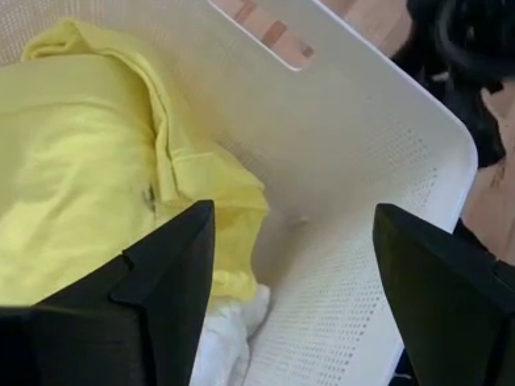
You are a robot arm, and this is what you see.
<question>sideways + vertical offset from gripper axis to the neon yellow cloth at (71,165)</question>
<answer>left by 11.2 cm; down by 2.9 cm</answer>
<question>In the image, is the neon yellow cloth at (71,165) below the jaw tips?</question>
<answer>no</answer>
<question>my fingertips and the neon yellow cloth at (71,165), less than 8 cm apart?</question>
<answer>no</answer>
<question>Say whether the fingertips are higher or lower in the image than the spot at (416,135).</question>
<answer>lower</answer>
